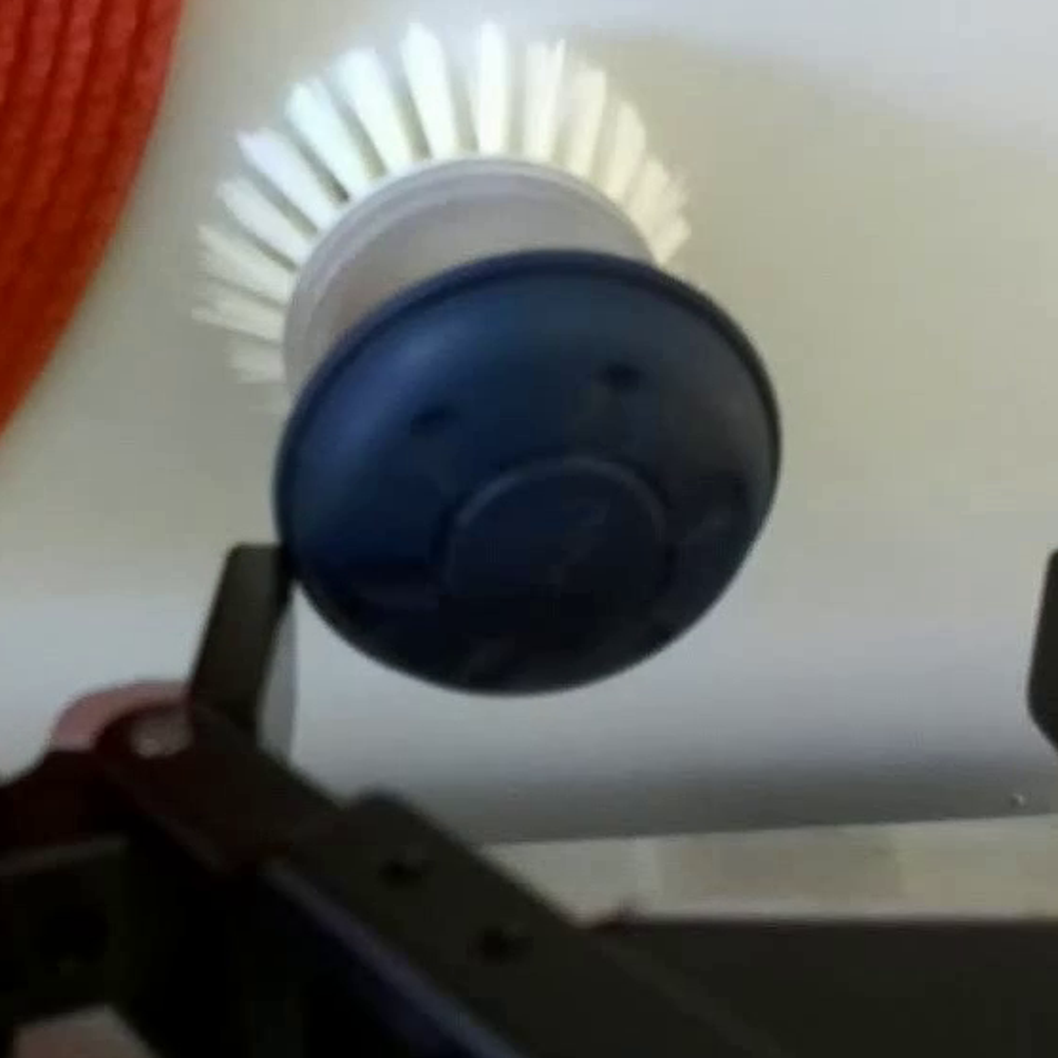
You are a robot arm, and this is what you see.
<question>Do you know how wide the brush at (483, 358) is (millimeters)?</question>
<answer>46 millimeters</answer>
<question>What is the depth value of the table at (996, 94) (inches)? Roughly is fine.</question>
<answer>8 inches</answer>
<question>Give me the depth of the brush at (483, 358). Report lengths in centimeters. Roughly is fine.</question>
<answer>14 centimeters</answer>
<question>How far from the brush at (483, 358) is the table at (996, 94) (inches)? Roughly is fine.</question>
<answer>5 inches</answer>
